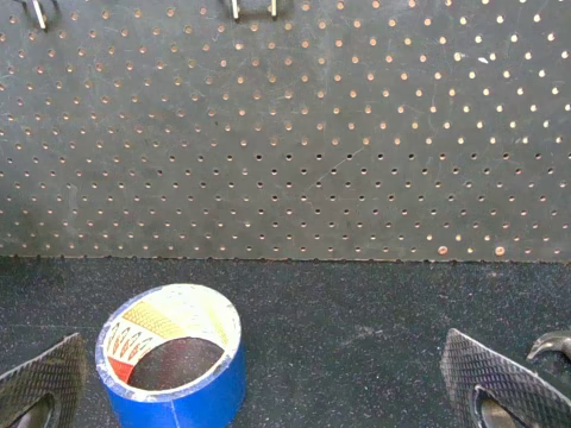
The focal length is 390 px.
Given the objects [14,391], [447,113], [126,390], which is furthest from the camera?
[447,113]

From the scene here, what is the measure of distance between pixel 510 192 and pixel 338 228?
0.149 metres

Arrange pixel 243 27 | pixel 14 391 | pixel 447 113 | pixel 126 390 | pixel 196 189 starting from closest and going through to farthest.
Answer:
pixel 14 391 → pixel 126 390 → pixel 243 27 → pixel 447 113 → pixel 196 189

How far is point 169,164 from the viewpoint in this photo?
0.342 m

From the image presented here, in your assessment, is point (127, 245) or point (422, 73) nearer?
point (422, 73)

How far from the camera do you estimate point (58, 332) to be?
0.986ft

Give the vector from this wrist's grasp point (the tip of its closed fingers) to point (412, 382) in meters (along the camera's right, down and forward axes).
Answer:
(0.089, 0.081, 0.164)

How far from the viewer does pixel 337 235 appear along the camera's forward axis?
36.5 centimetres

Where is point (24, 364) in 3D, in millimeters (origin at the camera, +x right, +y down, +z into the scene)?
(-51, 30, 73)

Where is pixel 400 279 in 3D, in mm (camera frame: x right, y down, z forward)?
(102, 59, 352)

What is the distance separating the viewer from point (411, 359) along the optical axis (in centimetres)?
27.9

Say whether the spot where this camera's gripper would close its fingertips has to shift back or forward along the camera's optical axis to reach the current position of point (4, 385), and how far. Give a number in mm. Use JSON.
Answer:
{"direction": "back", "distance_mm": 32}

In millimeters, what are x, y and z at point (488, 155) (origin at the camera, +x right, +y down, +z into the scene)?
(166, -48, 330)

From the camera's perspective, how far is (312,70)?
0.306m

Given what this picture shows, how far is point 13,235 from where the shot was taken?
0.378 metres

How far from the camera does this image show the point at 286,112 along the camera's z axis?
1.049 feet

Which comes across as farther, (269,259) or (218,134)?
(269,259)

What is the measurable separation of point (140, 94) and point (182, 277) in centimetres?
16.5

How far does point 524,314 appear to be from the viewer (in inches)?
12.45

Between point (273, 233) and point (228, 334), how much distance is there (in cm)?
13.0

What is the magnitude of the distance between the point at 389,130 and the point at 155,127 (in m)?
0.196

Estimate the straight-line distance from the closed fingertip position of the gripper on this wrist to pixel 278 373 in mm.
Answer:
188

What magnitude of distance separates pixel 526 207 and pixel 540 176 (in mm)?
29

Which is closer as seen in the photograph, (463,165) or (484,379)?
(484,379)

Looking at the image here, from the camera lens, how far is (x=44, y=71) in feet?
1.022

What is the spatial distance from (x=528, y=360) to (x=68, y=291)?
37.2 cm

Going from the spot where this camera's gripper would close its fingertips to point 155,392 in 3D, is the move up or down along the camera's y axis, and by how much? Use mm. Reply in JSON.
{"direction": "down", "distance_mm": 62}
